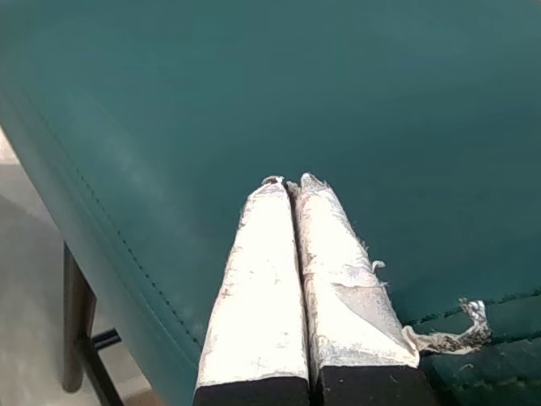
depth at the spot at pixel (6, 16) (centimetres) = 28
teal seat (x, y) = (374, 90)
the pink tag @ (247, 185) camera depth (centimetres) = No pink tag in view
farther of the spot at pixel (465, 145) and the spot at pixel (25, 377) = spot at pixel (25, 377)
